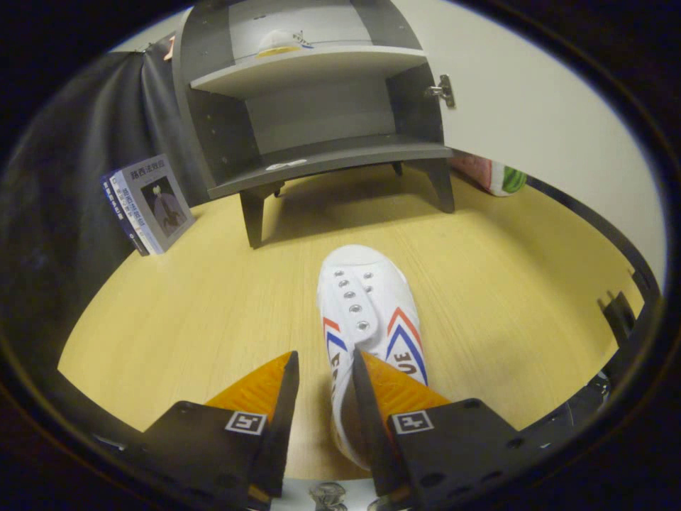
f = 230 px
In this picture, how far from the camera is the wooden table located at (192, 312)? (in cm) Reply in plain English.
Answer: From where the picture was taken, the wooden table located at (192, 312) is about 25.1 centimeters away.
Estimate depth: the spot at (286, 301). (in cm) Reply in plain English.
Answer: Relative to the camera, the spot at (286, 301) sits at a depth of 25.2 centimeters.
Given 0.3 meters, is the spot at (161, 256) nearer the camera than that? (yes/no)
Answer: no
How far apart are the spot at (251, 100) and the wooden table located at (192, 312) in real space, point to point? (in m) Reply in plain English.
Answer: distance from the spot at (251, 100) to the wooden table located at (192, 312) is roughly 0.500 meters
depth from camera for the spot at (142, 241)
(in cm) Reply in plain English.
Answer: The depth of the spot at (142, 241) is 40.4 centimeters.
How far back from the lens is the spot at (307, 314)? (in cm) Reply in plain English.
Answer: The spot at (307, 314) sits 23.4 centimeters from the camera.
